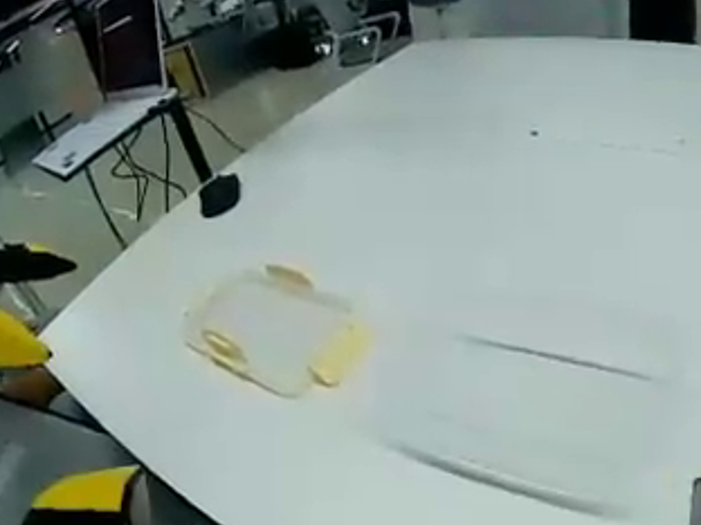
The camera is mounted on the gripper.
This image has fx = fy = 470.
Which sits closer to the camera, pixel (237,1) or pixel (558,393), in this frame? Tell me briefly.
Pixel (558,393) sits closer.
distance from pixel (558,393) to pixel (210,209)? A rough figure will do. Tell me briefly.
Around 54 centimeters.
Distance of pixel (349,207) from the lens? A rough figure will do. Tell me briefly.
The depth is 58 centimeters.
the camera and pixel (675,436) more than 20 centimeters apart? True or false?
true
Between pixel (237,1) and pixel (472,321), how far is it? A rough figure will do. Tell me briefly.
It's about 617 centimeters.
